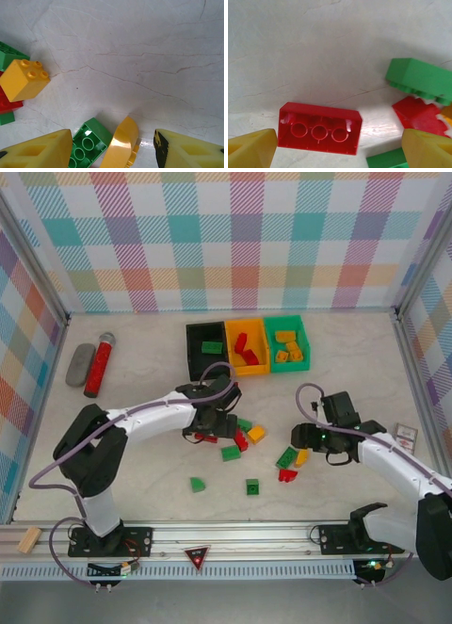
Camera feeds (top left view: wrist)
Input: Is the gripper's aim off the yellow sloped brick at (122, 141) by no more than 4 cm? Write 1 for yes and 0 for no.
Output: 1
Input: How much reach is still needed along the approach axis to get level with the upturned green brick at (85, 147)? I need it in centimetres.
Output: 2.6 cm
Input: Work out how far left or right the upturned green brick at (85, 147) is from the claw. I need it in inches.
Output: 1.0 in left
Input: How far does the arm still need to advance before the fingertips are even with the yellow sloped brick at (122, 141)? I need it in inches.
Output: 0.6 in
